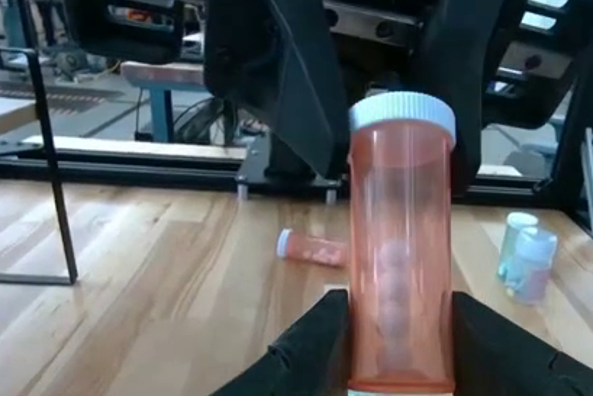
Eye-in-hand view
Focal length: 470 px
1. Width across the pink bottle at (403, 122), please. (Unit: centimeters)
2.1 centimeters.
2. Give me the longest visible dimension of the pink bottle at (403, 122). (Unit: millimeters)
65 millimeters.
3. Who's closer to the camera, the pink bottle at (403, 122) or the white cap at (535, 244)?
The pink bottle.
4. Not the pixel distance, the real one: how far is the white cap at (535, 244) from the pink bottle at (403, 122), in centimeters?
31.3 centimeters.
